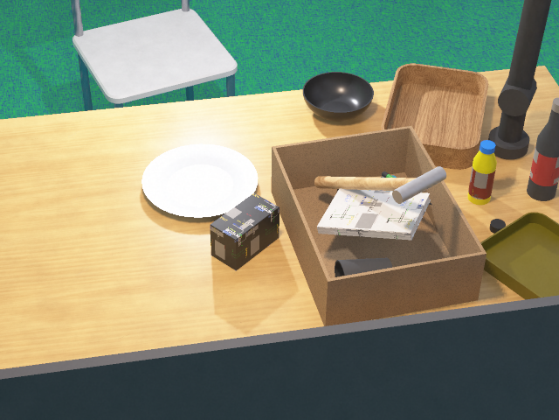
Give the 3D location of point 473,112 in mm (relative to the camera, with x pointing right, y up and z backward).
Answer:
(446, 224, -2512)

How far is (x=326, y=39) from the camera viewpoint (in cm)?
448.5

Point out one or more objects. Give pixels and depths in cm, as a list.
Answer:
- plate (199, 180): 231.2 cm
- bin (439, 111): 251.3 cm

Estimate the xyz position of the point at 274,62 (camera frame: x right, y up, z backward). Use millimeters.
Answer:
(-19, 586, -4353)

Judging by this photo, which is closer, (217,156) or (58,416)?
(58,416)

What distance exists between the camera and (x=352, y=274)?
2.002m

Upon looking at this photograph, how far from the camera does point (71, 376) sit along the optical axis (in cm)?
168.2

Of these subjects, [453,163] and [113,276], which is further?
[453,163]

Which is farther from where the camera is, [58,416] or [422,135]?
[422,135]

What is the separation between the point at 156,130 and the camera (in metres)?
2.450

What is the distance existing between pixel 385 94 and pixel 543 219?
1.777ft

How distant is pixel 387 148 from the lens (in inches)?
90.05

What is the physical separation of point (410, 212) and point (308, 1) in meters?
2.826

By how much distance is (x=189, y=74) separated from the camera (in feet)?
11.350

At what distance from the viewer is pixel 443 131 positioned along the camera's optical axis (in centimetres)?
245.5

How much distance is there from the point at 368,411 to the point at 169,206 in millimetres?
623

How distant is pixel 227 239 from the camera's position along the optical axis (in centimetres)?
207.5

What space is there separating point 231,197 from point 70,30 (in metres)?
2.482
